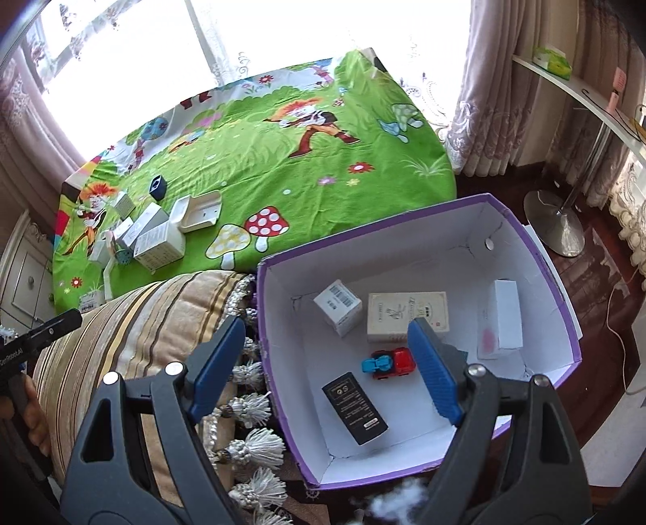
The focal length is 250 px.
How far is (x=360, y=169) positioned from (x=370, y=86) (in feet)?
0.67

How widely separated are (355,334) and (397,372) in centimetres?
7.5

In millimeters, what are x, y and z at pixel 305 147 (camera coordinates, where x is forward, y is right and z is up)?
(387, -36, 172)

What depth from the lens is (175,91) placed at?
60.3cm

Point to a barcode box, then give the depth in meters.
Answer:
[336,307], 0.265 meters

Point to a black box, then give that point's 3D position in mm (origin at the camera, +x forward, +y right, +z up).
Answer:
[355, 408], at (229, 30, -171)

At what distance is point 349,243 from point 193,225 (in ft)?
0.74

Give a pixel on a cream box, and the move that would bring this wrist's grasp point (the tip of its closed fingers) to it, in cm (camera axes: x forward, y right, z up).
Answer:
(403, 315), offset (13.7, 8.6, -3.7)

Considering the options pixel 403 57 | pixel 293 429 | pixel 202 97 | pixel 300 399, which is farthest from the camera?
pixel 403 57

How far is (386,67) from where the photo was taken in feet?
2.25

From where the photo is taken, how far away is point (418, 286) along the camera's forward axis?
0.33 metres

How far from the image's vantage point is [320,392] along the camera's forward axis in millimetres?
273

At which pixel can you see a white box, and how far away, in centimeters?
(502,319), 22.4 centimeters

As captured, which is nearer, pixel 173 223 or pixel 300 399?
pixel 300 399

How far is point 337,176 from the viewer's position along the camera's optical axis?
33.2 centimetres

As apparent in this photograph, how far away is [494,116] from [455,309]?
874mm

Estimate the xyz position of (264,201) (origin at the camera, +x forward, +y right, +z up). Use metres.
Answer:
(0.328, -0.086, 0.068)

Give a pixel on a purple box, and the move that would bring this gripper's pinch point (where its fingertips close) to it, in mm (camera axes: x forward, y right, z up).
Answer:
(536,259), offset (81, 241, 27)

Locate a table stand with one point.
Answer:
(558, 226)

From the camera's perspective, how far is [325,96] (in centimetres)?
50.9

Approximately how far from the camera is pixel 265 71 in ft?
1.99

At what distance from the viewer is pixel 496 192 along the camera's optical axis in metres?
1.01

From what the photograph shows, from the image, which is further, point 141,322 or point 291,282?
point 291,282
